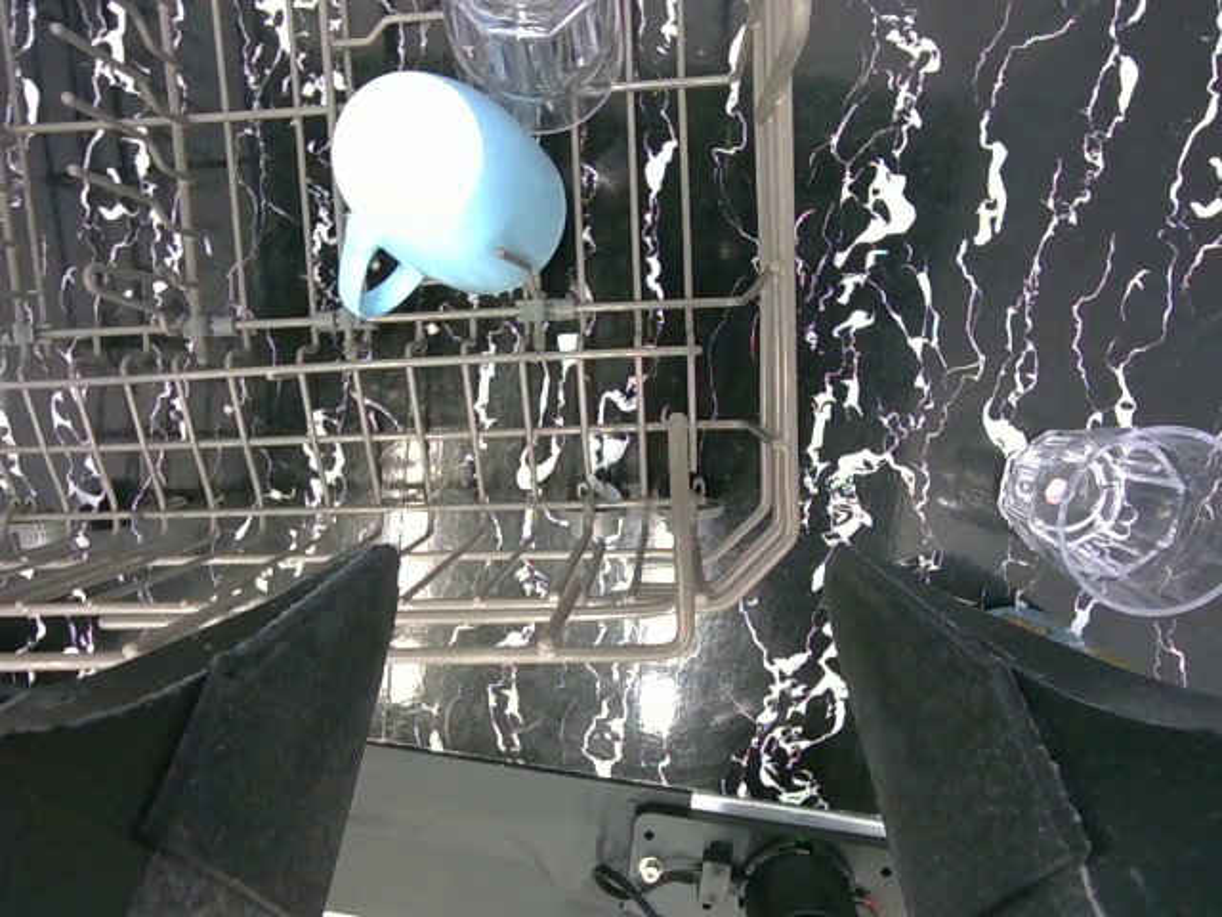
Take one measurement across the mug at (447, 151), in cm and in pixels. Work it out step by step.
Actual size ≈ 8.8 cm
Endpoints: (443, 76), (455, 286)
Size in the image = sqrt((455 - 443)^2 + (286 - 76)^2) = 210 px
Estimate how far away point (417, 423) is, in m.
0.43
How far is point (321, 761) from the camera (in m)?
0.11
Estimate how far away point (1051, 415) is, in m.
0.41
